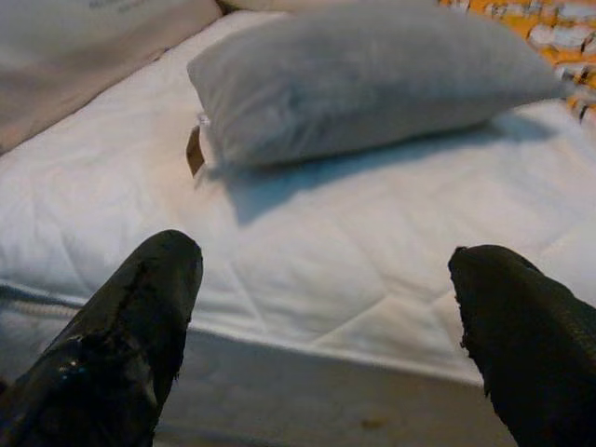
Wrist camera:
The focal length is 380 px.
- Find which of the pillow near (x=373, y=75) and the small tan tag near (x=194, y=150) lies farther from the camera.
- the small tan tag
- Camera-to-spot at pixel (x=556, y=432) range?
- 6.3 cm
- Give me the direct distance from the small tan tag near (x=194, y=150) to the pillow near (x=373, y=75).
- 19.8 cm
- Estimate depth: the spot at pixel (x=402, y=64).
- 35.0 cm
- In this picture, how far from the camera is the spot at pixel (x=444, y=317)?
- 30.2 cm
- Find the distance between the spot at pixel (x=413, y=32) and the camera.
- 36.0 cm
